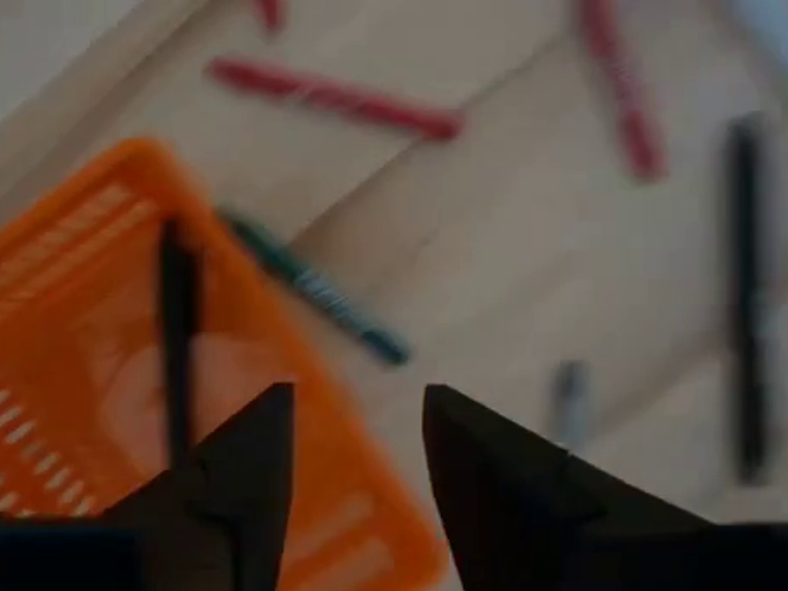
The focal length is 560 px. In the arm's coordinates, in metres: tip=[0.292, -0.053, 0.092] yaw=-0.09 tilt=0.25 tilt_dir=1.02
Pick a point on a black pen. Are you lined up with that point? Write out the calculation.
Black pen: pixel (175, 329)
Where the gripper would land: (311, 333)
Offset right in the picture ≈ -0.049 m
Offset up in the picture ≈ 0.004 m
Picture right, in the arm's axes = (cos(yaw), sin(yaw)) = (cos(-0.09), sin(-0.09)) = (0.996, -0.090)
Picture up, in the arm's axes = (-sin(yaw), cos(yaw)) = (0.090, 0.996)
Move = offset right × picture right + offset up × picture up = -0.049 × (0.996, -0.090) + 0.004 × (0.090, 0.996) = (-0.048, 0.008) m
Goal = tip + move = (0.292, -0.053) + (-0.048, 0.008) = (0.244, -0.045) m
Distance to move = √((-0.048)² + 0.008²) = 0.049 m
Lined up (within 0.02 m)? 0.049 ≥ 0.02, so no
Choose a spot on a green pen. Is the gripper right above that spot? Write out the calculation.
Green pen: pixel (315, 289)
Where the gripper would land: (311, 333)
Offset right in the picture ≈ 0.001 m
Offset up in the picture ≈ 0.017 m
Picture right, in the arm's axes = (cos(yaw), sin(yaw)) = (cos(-0.09), sin(-0.09)) = (0.996, -0.090)
Picture up, in the arm's axes = (-sin(yaw), cos(yaw)) = (0.090, 0.996)
Move = offset right × picture right + offset up × picture up = 0.001 × (0.996, -0.090) + 0.017 × (0.090, 0.996) = (0.003, 0.017) m
Goal = tip + move = (0.292, -0.053) + (0.003, 0.017) = (0.295, -0.036) m
Distance to move = √(0.003² + 0.017²) = 0.017 m
Lined up (within 0.02 m)? 0.017 < 0.02, so yes
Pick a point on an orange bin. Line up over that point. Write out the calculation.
Orange bin: pixel (0, 374)
Where the gripper would land: (311, 333)
Offset right in the picture ≈ -0.111 m
Offset up in the picture ≈ -0.012 m
Picture right, in the arm's axes = (cos(yaw), sin(yaw)) = (cos(-0.09), sin(-0.09)) = (0.996, -0.090)
Picture up, in the arm's axes = (-sin(yaw), cos(yaw)) = (0.090, 0.996)
Move = offset right × picture right + offset up × picture up = -0.111 × (0.996, -0.090) + (-0.012) × (0.090, 0.996) = (-0.112, -0.002) m
Goal = tip + move = (0.292, -0.053) + (-0.112, -0.002) = (0.180, -0.055) m
Distance to move = √((-0.112)² + (-0.002)²) = 0.112 m
Lined up before the move (within 0.02 m)? 0.112 ≥ 0.02, so no
